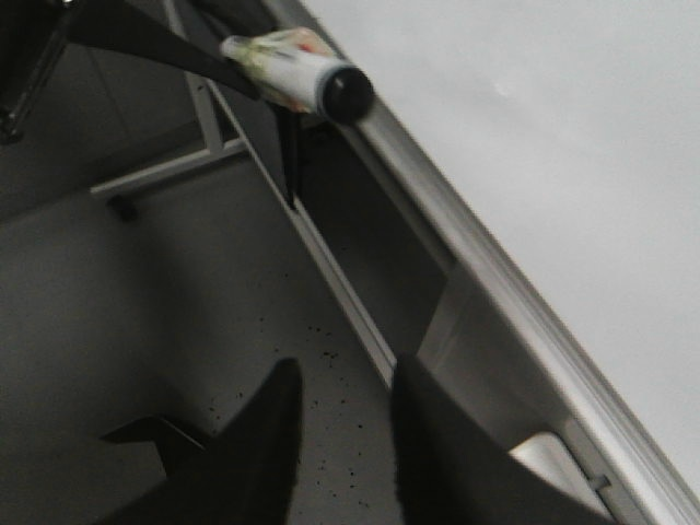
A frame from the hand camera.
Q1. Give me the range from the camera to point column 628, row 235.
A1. 8.2 inches

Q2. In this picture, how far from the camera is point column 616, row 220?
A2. 8.3 inches

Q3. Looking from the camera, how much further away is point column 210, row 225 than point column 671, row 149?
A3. 41.0 inches

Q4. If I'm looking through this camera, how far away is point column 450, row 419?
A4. 3.4 inches

